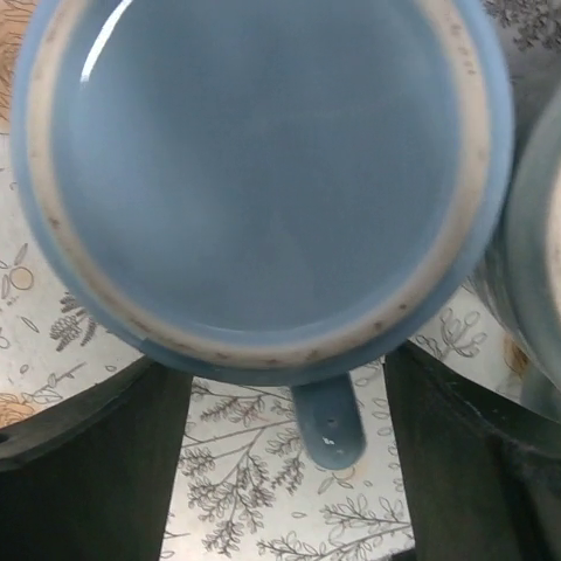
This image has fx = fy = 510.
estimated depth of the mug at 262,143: 9.8 centimeters
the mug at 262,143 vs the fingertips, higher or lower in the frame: higher
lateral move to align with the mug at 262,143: 0.5 centimeters left
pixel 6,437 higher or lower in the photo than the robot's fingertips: lower
